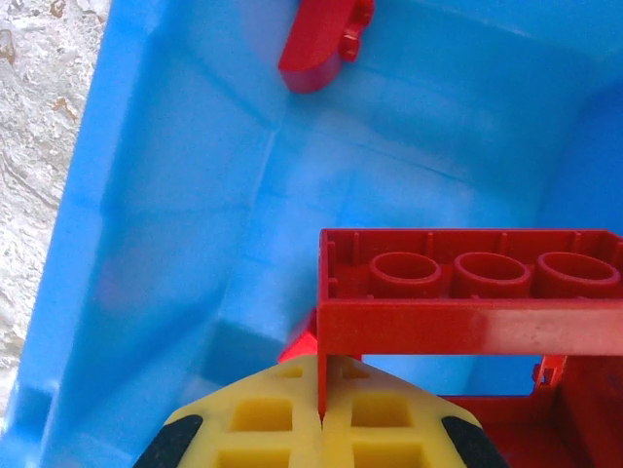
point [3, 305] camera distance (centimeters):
20.3
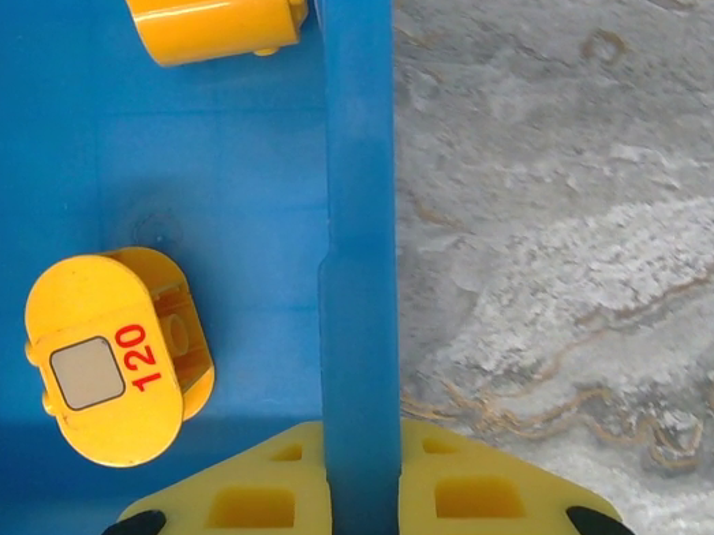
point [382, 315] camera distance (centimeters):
7.4
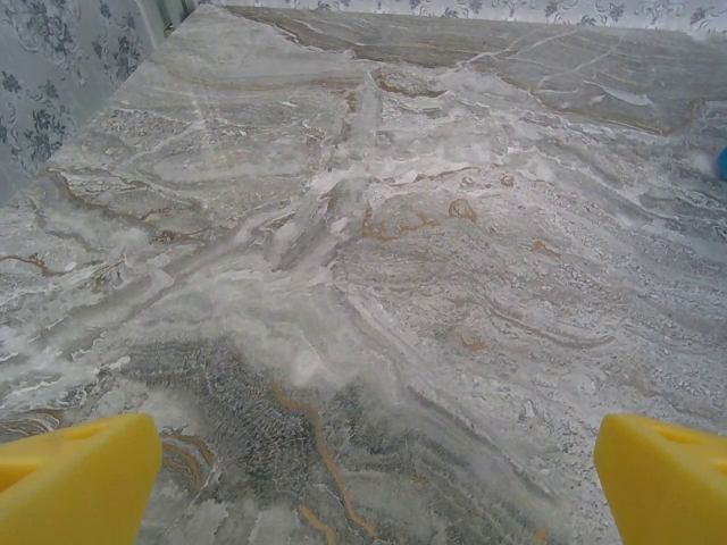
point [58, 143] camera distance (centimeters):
32.5
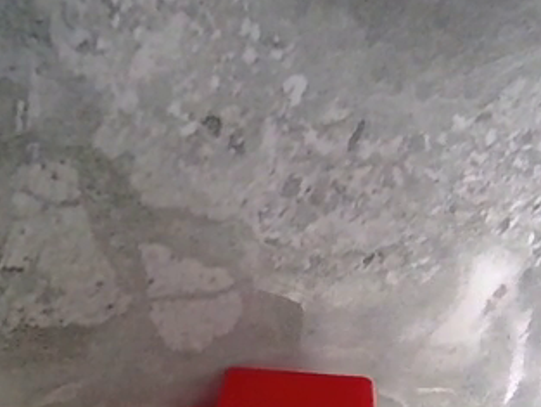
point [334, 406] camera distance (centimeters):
8.4
